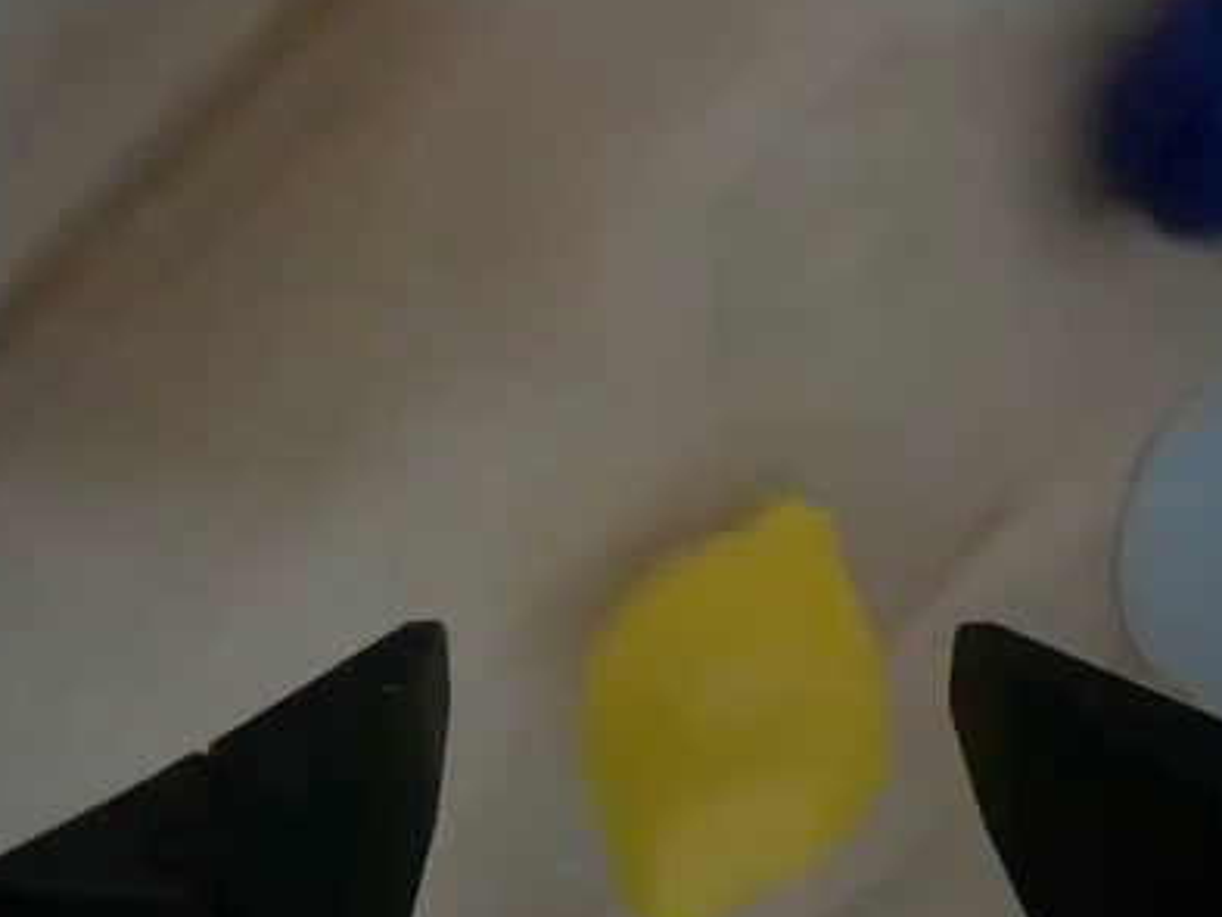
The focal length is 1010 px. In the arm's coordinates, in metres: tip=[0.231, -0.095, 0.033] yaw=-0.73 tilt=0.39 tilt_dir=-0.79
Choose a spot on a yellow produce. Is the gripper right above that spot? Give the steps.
Yellow produce: pixel (738, 710)
Going straight down, the gripper lands at: (560, 524)
Error right in the picture ≈ 0.024 m
Error up in the picture ≈ -0.032 m
Picture right, in the arm's axes = (cos(yaw), sin(yaw)) = (cos(-0.73), sin(-0.73)) = (0.745, -0.667)
Picture up, in the arm's axes = (-sin(yaw), cos(yaw)) = (0.667, 0.745)
Move = error right × picture right + error up × picture up = 0.024 × (0.745, -0.667) + (-0.032) × (0.667, 0.745) = (-0.003, -0.040) m
Goal = tip + move = (0.231, -0.095) + (-0.003, -0.040) = (0.228, -0.135) m
Length of the move = √((-0.003)² + (-0.040)²) = 0.040 m
Lined up (within 0.02 m)? 0.040 ≥ 0.02, so no
